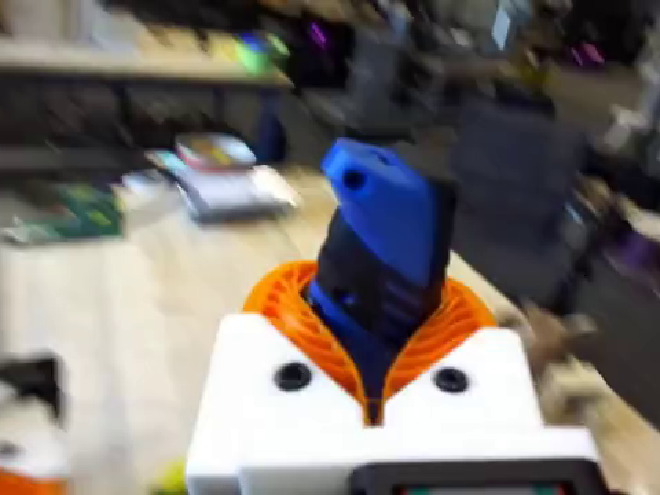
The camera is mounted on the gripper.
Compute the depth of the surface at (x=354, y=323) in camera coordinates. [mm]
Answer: Roughly 169 millimeters from the viewpoint.
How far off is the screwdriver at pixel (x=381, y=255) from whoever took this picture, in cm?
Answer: Roughly 16.5 centimeters.
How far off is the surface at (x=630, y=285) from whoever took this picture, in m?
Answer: Maybe 2.491 meters.
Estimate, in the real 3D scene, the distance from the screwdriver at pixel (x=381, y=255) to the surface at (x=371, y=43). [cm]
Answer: That's roughly 411.8 centimeters.
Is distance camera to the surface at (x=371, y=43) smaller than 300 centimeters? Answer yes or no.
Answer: No.
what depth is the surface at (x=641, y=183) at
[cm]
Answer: Depth: 283.9 centimeters.
